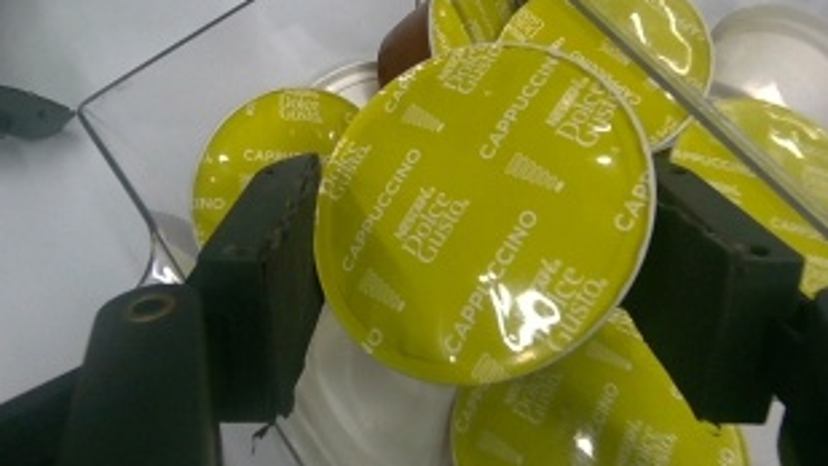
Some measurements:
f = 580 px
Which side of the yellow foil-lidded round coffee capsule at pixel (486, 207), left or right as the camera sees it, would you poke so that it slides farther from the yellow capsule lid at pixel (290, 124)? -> Left
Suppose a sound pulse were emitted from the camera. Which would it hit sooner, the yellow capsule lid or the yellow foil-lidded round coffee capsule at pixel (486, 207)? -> The yellow foil-lidded round coffee capsule
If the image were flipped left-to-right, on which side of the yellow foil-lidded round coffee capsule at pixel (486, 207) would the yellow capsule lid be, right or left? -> Right
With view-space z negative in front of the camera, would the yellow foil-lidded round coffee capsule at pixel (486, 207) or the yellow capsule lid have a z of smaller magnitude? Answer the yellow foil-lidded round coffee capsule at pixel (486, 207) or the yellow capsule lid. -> The yellow foil-lidded round coffee capsule
